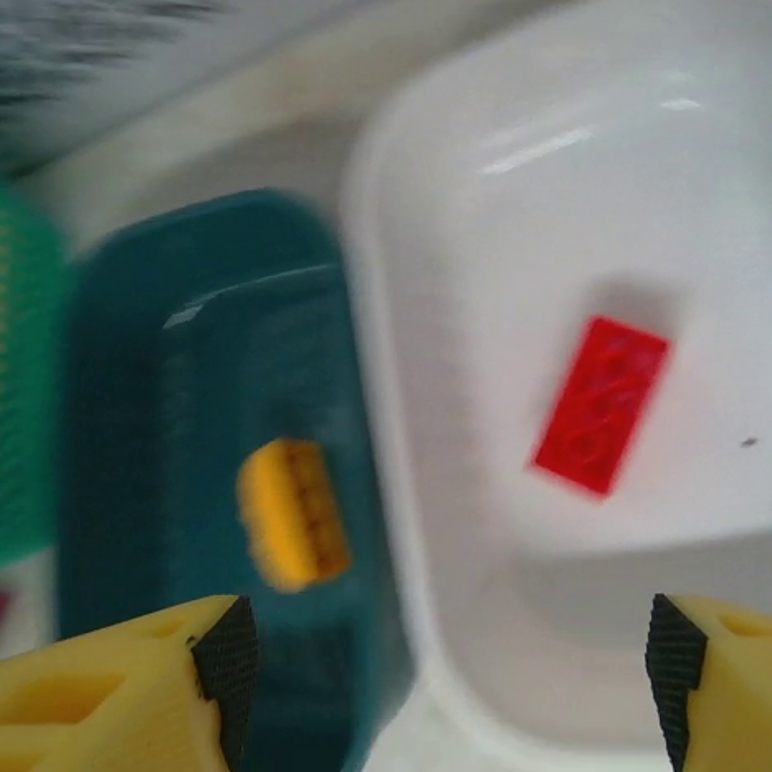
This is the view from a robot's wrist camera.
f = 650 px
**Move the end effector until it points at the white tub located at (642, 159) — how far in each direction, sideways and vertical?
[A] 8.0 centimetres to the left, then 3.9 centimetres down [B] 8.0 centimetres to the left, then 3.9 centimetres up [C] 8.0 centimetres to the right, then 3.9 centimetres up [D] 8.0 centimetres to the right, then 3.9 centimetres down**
C

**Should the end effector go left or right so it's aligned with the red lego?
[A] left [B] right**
B

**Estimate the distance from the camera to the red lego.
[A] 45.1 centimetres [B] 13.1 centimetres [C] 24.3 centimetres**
C

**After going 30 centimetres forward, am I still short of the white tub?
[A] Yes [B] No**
B

